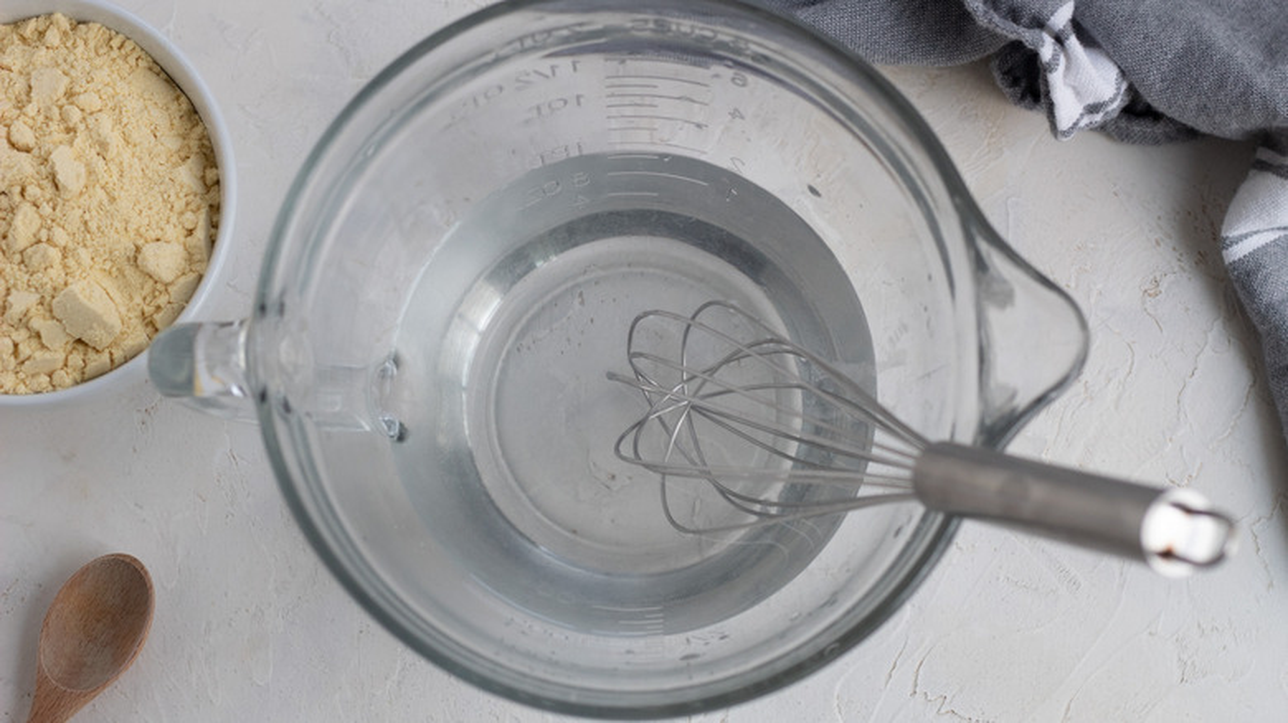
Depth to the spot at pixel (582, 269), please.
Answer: Around 55.2 cm
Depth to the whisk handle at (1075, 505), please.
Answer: Around 37.1 cm
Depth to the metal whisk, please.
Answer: Around 51.3 cm
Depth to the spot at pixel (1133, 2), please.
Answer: Around 54.5 cm
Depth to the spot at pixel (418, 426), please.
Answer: Around 52.6 cm
